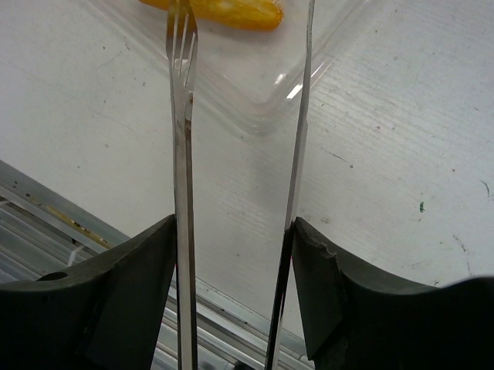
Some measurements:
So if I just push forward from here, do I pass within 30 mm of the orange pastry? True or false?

False

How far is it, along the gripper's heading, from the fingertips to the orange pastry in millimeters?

125 mm

